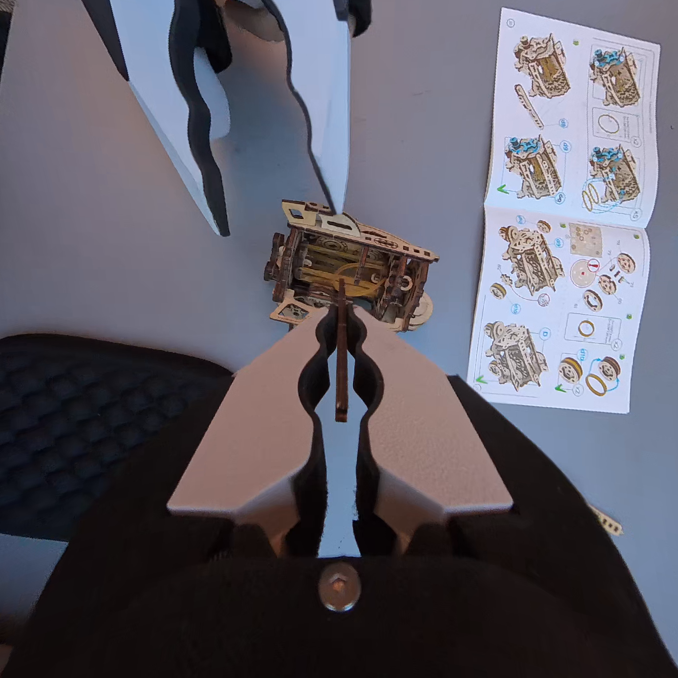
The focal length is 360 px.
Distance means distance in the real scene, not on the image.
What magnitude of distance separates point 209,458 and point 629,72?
417 millimetres

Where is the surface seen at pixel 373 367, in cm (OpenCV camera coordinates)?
(1.0, 0.8, 9.8)

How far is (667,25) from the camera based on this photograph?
0.957 ft

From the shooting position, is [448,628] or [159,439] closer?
[448,628]

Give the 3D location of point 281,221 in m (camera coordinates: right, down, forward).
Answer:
(-0.041, -0.084, 0.258)

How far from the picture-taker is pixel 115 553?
0.058 metres

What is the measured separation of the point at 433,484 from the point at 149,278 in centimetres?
24.4

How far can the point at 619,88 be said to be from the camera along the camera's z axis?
28.6 centimetres

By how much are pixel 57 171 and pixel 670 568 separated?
1.829 feet

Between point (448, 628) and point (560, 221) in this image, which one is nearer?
point (448, 628)

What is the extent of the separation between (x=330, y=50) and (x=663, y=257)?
12.67 inches

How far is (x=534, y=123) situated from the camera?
10.87 inches

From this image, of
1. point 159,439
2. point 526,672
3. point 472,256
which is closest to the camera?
point 526,672

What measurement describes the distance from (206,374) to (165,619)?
0.659ft

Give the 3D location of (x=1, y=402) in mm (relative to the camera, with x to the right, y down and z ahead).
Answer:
(-205, 39, 222)

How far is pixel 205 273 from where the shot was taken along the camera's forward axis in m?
0.253

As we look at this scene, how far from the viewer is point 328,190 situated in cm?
14.9

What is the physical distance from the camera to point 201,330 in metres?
0.253

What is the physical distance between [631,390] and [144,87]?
37.7 centimetres

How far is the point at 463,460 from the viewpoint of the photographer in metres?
0.072

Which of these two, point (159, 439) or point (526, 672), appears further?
point (159, 439)

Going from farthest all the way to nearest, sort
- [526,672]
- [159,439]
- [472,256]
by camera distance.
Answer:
1. [472,256]
2. [159,439]
3. [526,672]

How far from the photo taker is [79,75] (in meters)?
0.242
